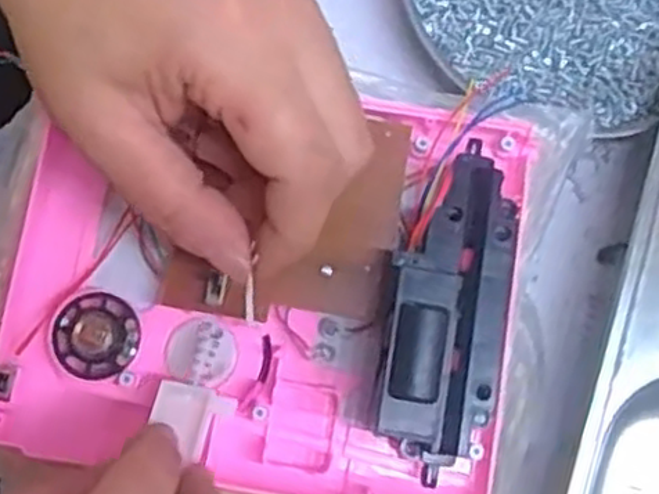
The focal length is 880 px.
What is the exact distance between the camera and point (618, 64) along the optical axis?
329 millimetres

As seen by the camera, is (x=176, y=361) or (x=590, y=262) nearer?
(x=176, y=361)

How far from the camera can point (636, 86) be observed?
32.4 centimetres

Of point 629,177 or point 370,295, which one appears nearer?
point 370,295

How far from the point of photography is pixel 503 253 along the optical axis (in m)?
0.279

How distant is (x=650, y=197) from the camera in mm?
310

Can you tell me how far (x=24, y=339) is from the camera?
0.285 meters

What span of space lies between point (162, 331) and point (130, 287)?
0.019m

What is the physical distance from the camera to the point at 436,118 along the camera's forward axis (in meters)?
0.297

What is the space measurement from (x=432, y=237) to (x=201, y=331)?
0.084 metres

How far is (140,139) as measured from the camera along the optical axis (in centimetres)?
24.0

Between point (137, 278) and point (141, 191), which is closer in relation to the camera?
point (141, 191)

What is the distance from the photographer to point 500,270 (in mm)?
279

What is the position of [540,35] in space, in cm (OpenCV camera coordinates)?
(8.0, -8.0, 33.2)

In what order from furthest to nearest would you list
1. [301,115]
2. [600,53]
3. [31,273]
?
1. [600,53]
2. [31,273]
3. [301,115]

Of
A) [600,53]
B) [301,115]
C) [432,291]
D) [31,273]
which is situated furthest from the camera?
[600,53]

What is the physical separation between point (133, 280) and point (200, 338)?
3.1cm

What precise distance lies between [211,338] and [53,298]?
54 millimetres

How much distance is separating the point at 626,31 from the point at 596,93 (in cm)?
2.9

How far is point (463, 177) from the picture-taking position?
28.3cm

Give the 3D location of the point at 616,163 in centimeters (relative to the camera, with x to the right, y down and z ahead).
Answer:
(10.9, -3.2, 33.7)

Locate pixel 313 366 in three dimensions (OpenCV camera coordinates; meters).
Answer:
(-0.005, 0.040, 0.295)

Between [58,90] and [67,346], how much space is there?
0.090m
